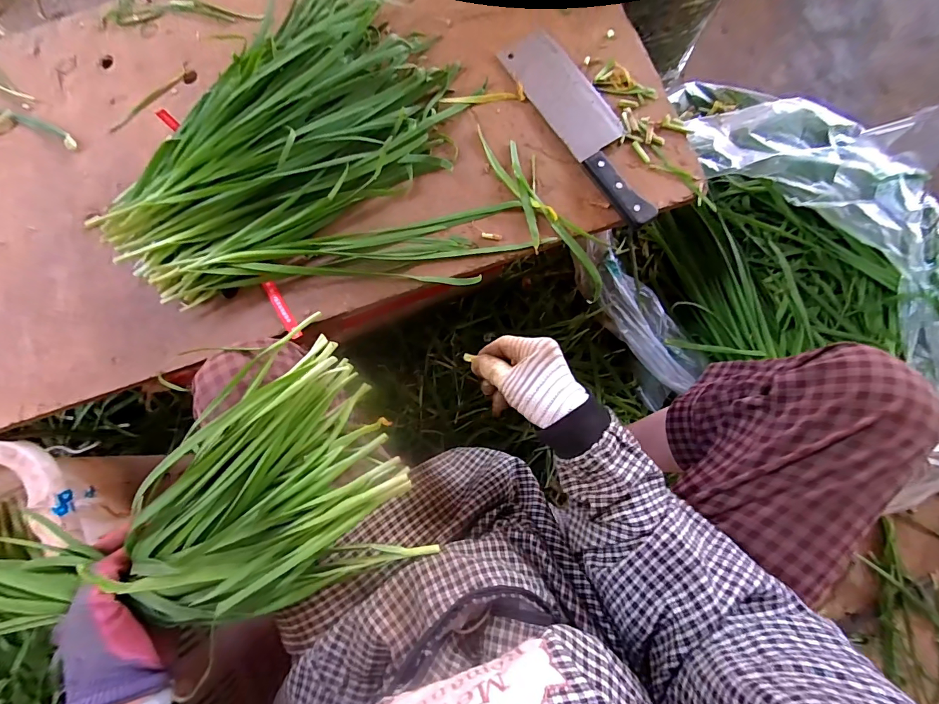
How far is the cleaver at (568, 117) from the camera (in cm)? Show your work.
Edge pixels: (518, 41), (657, 215)
True span ≈ 25.2 cm
Span in the image = sqrt((657 - 518)^2 + (215 - 41)^2) = 223 px
Focal length ≈ 410 px
Depth = focal length * true span / span in the image = 410 * 25.2 / 223 = 46.3 cm
